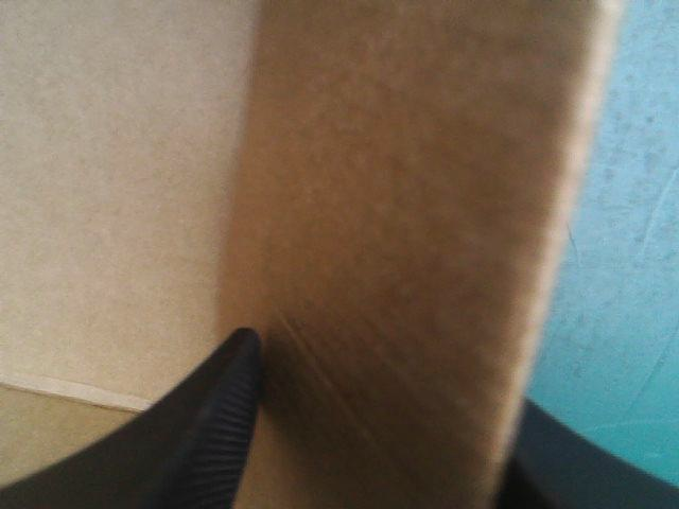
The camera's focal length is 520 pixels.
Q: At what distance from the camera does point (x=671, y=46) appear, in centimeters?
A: Maybe 15.9 centimeters.
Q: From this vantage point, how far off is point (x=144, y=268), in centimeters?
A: Around 18.8 centimeters.
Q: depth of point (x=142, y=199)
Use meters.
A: 0.182 meters, roughly.
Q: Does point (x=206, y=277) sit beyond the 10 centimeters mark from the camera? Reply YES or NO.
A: YES
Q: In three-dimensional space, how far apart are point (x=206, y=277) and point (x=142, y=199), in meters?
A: Close to 0.035 meters.
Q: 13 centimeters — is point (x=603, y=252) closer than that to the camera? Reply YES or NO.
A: NO
